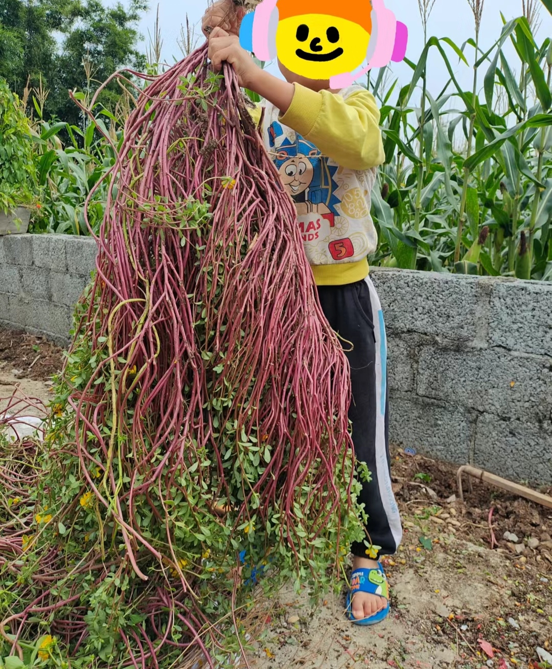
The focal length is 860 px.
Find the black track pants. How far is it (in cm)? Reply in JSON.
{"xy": [368, 403], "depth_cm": 152.3}
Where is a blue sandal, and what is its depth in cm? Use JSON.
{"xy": [371, 587], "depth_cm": 152.2}
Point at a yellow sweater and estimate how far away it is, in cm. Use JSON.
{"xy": [329, 176], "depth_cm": 143.9}
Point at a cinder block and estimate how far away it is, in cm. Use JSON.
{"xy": [429, 302], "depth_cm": 193.2}
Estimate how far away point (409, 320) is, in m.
1.974
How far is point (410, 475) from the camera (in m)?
1.969
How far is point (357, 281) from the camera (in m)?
1.492
